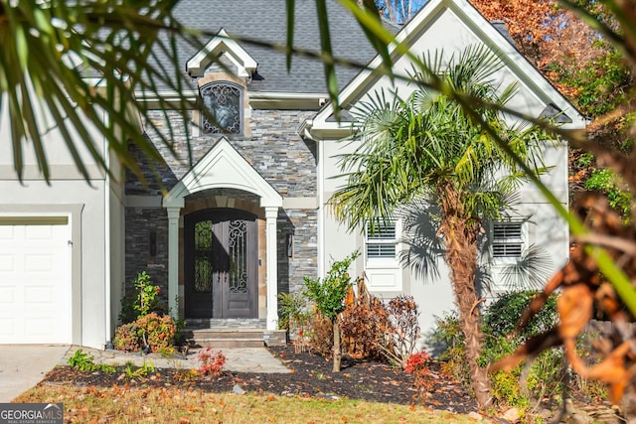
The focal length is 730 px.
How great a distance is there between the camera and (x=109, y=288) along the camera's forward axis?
1305 cm

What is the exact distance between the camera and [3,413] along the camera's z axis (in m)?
7.39

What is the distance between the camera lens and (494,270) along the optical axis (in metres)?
14.4

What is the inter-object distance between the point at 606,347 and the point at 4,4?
90 centimetres

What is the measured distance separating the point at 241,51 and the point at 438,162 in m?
8.07

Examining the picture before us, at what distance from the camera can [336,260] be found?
1428cm

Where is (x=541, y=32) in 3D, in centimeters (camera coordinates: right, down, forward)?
(674, -544, 2197)

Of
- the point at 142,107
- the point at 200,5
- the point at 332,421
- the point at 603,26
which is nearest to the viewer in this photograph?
the point at 603,26

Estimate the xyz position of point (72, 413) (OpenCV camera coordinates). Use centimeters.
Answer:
(-269, 220, 793)

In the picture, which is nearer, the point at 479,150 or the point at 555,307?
the point at 479,150

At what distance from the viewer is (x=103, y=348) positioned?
42.2ft

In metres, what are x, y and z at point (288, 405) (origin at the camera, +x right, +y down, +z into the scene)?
(-0.36, 2.37, 8.88)

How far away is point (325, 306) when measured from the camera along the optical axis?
1210 centimetres

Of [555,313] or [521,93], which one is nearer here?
[555,313]

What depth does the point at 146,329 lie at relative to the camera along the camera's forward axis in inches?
525

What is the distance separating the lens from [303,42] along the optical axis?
17391 millimetres

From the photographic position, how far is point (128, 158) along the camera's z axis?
1.08m

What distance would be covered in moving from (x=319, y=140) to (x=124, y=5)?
1340cm

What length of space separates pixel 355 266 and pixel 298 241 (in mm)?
2230

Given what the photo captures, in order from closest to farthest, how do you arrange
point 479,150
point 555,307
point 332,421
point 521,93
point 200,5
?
point 332,421 → point 479,150 → point 555,307 → point 521,93 → point 200,5

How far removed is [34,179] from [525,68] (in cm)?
938

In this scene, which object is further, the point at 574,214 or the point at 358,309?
the point at 358,309

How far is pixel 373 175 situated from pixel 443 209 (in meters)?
1.07
